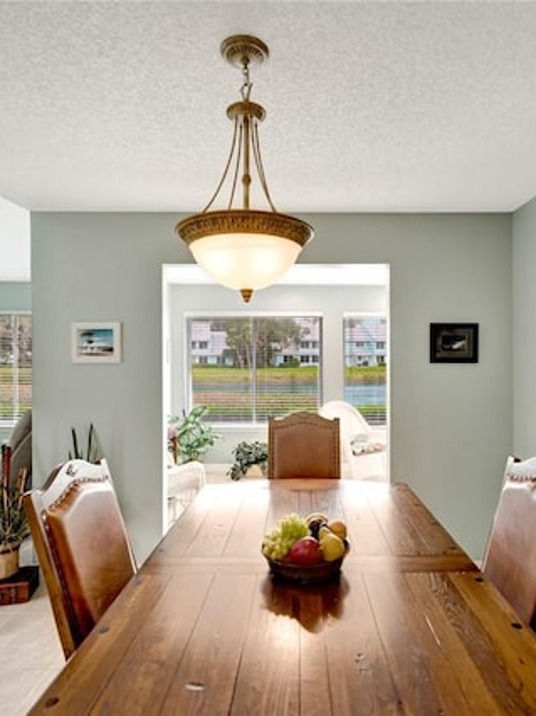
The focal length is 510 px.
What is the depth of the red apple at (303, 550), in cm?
147.6
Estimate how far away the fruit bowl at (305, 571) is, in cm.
149.2
